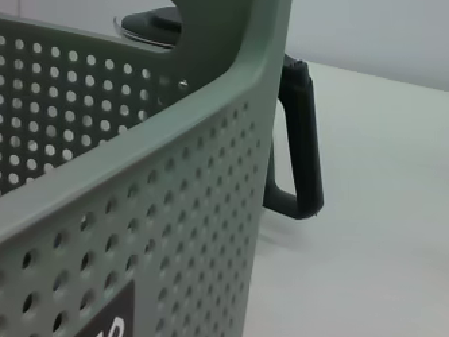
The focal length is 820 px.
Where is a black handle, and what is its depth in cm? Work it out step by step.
Position in the image: (301, 204)
Edge pixels: (293, 59), (293, 217)
Size in the image = 217 - 59 = 158 px
Real size ~ 9.3 cm
Distance = focal length * real size / size in the image = 820 * 9.3 / 158 = 48.3 cm
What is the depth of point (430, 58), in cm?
84.8
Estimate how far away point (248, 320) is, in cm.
41.1
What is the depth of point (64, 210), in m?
0.173
